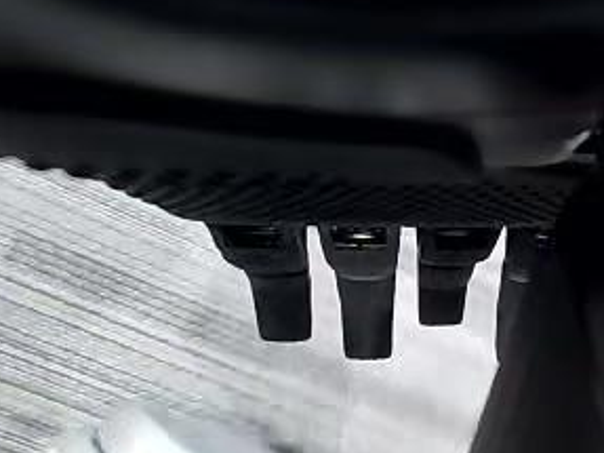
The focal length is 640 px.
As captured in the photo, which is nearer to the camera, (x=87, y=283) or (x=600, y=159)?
(x=600, y=159)

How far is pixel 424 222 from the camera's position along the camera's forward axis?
9.0 centimetres

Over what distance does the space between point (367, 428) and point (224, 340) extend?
5.71 inches

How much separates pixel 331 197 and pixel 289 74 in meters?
0.025

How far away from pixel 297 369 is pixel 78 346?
0.179m

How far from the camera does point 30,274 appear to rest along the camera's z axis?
1.902 ft

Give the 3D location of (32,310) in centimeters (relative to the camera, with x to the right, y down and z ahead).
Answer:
(-21.5, 7.2, 57.6)

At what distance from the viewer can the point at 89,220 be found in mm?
581

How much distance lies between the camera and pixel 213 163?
2.98 inches

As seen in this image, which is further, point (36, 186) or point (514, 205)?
point (36, 186)

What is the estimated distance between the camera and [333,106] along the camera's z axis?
65mm

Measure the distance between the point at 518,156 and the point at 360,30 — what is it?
0.023 m

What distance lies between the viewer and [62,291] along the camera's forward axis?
0.577 meters

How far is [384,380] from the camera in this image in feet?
1.799

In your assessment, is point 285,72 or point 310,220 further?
point 310,220

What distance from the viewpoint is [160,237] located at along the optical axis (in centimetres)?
57.6

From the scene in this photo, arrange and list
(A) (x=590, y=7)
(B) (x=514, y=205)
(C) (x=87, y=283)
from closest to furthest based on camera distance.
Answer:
(A) (x=590, y=7) → (B) (x=514, y=205) → (C) (x=87, y=283)

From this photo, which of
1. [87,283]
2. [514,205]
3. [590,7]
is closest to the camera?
[590,7]

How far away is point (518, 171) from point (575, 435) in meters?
0.030

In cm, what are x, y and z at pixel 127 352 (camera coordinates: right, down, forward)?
(-14.3, 10.8, 56.8)

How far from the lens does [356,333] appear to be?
0.184 metres

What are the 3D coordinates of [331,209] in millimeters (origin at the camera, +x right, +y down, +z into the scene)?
(4, -2, 90)
